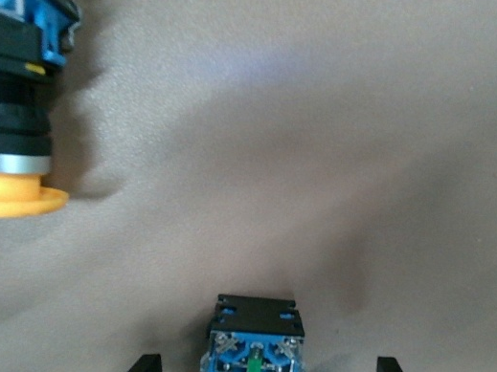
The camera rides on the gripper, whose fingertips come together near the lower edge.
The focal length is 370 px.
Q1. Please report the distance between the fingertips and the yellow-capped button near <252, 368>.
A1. I estimate 0.037 m.

